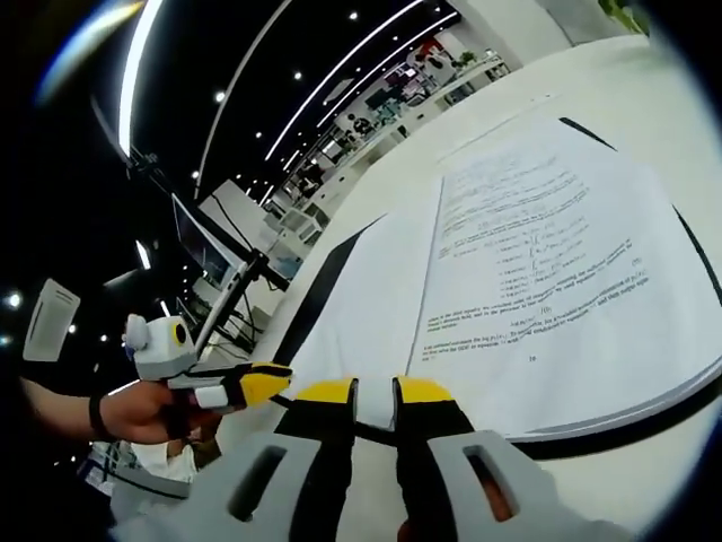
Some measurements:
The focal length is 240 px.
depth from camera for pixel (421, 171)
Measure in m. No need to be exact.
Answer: I'd say 0.42 m.
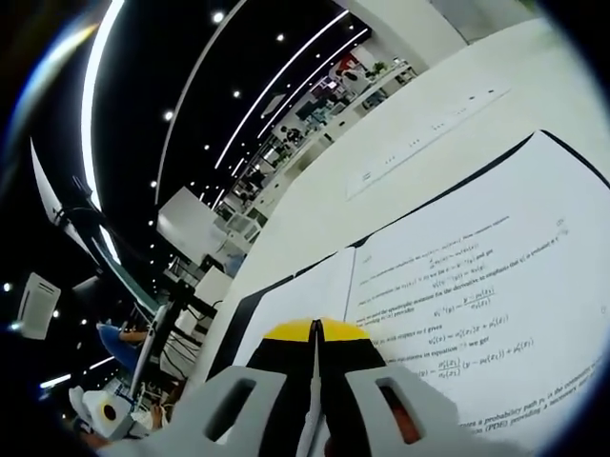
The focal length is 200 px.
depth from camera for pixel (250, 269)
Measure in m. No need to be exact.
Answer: I'd say 0.48 m.
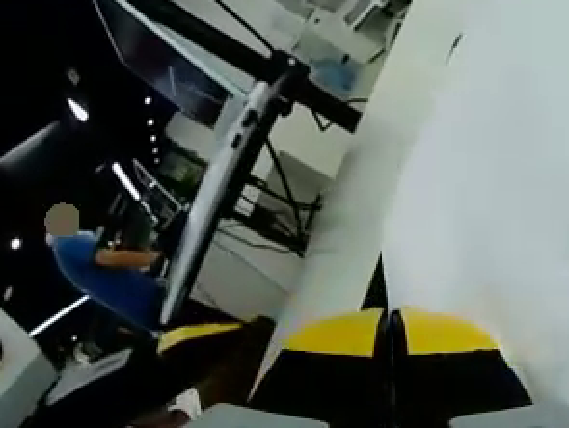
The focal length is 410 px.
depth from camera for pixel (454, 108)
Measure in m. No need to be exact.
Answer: I'd say 0.28 m.
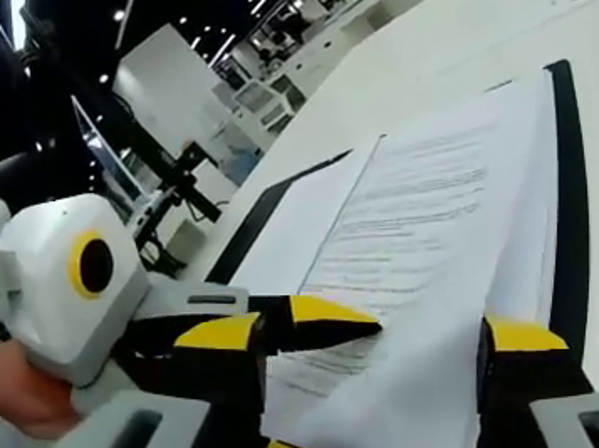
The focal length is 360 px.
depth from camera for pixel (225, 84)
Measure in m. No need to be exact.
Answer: I'd say 3.81 m.
